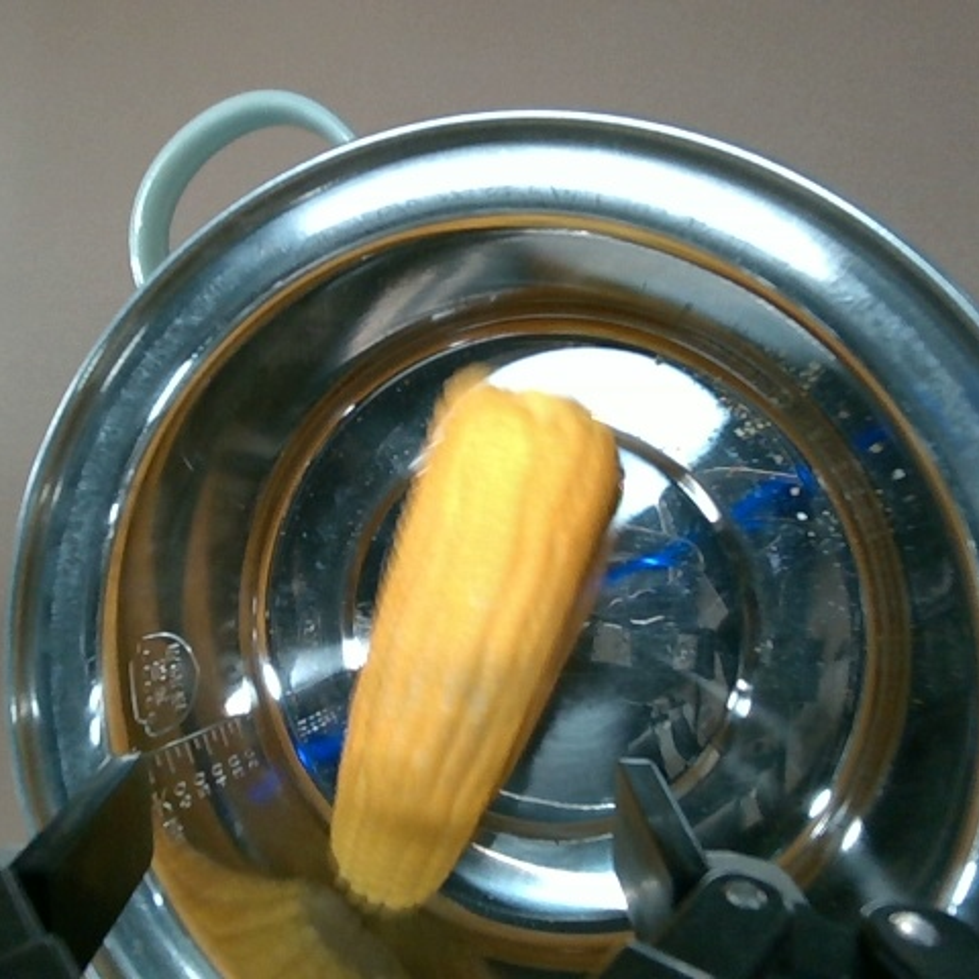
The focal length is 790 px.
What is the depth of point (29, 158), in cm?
38.2
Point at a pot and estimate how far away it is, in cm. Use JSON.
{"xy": [833, 637], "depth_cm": 21.3}
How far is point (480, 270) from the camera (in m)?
0.200
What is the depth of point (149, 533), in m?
0.210
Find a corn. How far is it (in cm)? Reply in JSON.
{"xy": [484, 606], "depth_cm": 19.4}
